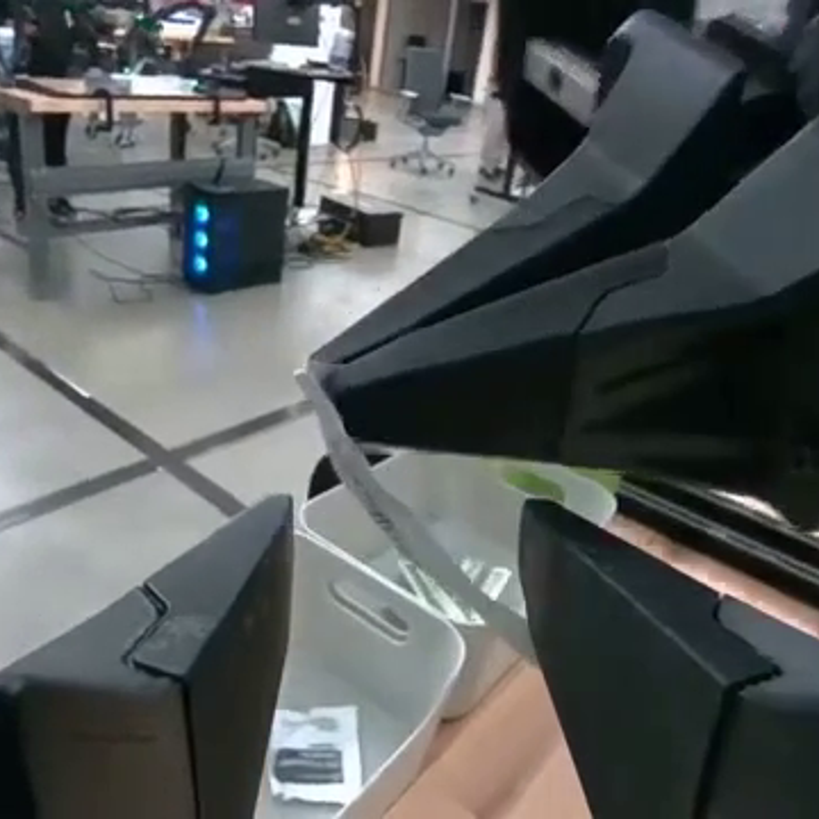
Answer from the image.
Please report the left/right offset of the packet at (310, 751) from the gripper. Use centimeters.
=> 3.1 cm to the left
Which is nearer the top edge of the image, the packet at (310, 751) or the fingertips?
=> the fingertips
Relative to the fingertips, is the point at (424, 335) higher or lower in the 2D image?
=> higher
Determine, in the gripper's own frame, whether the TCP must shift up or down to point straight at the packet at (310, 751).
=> down
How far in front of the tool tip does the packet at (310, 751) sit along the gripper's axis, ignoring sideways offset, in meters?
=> 0.205 m
